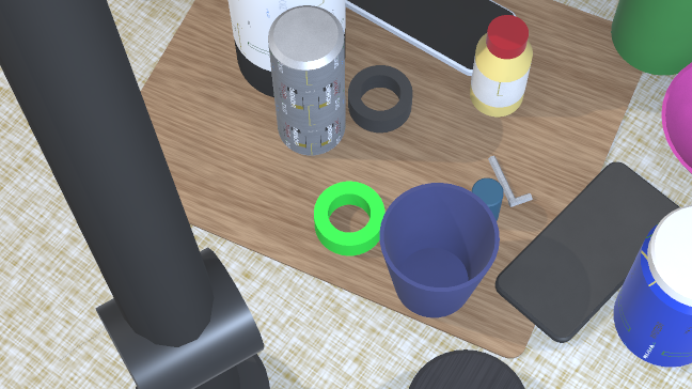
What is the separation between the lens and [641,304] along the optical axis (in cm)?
88.7

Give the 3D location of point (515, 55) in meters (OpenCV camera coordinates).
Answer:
(0.124, -0.102, 0.969)

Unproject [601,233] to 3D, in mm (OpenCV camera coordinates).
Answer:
(190, 29, 983)

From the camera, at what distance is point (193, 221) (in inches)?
39.33

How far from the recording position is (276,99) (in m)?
0.974

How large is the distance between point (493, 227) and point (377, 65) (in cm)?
19.5

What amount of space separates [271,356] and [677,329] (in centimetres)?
28.5

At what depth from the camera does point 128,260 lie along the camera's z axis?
68.8cm

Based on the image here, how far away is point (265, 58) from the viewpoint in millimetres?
996

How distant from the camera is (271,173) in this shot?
3.335ft

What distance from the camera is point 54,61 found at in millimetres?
566

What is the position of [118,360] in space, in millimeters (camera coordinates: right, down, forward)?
(-166, 121, 953)

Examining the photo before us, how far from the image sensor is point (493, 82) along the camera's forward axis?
0.993 meters

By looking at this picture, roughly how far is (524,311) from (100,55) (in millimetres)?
469

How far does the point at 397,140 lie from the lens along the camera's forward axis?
3.374ft

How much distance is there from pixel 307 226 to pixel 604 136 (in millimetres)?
242

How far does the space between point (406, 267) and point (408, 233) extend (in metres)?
0.033
